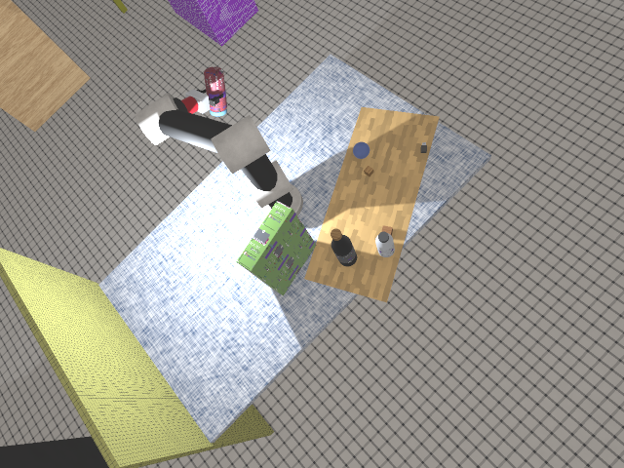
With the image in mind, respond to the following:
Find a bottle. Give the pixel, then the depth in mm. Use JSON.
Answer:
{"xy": [385, 244], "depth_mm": 1328}

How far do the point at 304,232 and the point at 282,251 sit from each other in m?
0.11

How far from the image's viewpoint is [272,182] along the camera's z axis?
4.365ft

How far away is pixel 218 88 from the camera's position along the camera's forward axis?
141.2cm

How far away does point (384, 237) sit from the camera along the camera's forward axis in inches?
51.68

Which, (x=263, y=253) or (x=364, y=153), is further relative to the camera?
(x=364, y=153)

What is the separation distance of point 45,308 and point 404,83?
1.99m

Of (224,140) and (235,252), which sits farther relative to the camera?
(235,252)

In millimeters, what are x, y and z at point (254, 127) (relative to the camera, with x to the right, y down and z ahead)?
(-144, -268, 1109)

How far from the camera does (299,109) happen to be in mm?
1684

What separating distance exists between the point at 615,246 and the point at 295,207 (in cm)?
134.6

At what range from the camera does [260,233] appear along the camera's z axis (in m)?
1.19

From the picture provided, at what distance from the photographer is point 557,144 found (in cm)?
210.5

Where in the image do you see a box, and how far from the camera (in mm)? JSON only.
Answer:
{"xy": [278, 249], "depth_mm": 1243}

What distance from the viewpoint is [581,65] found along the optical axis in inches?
86.94

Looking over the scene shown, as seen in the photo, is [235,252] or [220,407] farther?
[235,252]

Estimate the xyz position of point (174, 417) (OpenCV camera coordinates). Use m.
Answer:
(-0.405, 0.539, 1.279)

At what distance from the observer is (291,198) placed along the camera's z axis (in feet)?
4.94

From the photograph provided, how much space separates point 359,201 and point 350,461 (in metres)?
1.09

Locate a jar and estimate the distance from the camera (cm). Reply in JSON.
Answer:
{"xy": [215, 90], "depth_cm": 141.3}
